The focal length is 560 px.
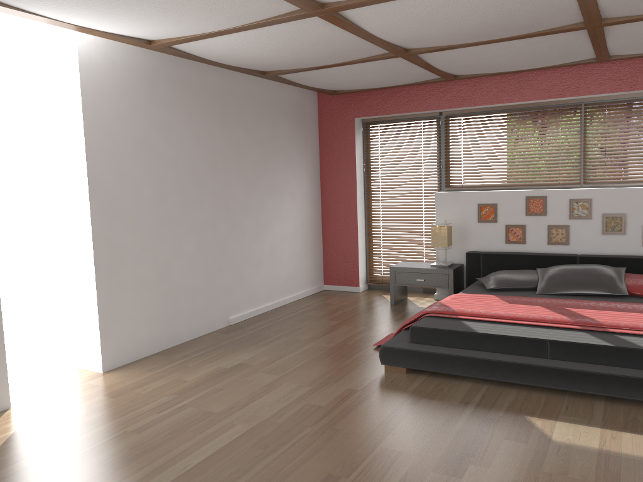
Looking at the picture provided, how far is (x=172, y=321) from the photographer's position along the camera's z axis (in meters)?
4.75

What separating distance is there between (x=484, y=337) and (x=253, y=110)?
131 inches

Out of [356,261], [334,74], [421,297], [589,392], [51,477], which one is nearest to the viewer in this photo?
[51,477]

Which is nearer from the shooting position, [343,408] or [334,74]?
[343,408]

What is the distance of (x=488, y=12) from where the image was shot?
3.34 m

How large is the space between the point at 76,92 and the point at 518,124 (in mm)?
4299

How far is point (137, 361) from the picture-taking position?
4.39 m

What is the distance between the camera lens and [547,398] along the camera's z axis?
3372mm

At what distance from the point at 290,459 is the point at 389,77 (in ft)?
12.4

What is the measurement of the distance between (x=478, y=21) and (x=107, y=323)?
333 cm

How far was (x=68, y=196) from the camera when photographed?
4108 millimetres

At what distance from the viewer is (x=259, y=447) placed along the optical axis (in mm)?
2878

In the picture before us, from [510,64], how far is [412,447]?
3495mm

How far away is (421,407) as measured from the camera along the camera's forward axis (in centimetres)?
331

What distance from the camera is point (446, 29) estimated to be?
3.64 m

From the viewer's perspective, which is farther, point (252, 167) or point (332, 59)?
point (252, 167)

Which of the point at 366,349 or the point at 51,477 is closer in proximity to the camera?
the point at 51,477

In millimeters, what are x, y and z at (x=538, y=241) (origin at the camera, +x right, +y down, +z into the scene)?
(2208, 10, 5667)

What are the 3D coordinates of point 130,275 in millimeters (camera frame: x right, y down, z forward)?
(-1489, 267, 4350)

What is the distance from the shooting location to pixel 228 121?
5.36m

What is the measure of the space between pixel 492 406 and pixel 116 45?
12.0ft

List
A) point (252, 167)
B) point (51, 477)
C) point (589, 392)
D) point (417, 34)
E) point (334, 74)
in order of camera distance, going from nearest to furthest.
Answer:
point (51, 477) < point (589, 392) < point (417, 34) < point (334, 74) < point (252, 167)

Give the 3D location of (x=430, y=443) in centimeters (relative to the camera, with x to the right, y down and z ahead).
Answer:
(56, 104, 285)
